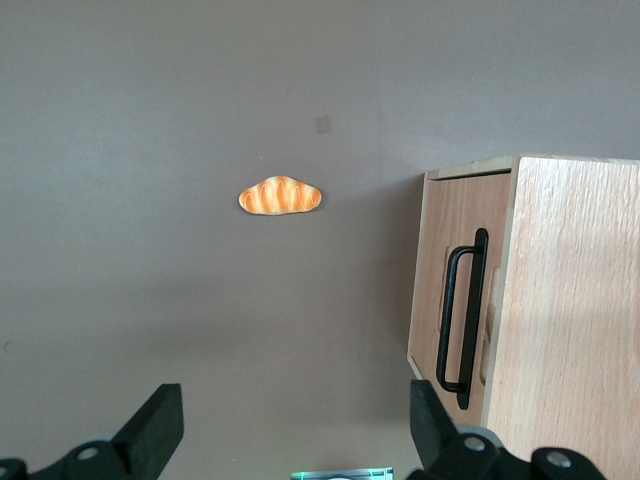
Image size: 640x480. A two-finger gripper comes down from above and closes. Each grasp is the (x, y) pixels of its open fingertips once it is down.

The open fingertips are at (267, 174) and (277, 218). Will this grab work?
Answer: Yes

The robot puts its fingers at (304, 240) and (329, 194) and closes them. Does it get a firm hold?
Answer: No

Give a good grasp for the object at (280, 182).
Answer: [[278, 171], [283, 217]]

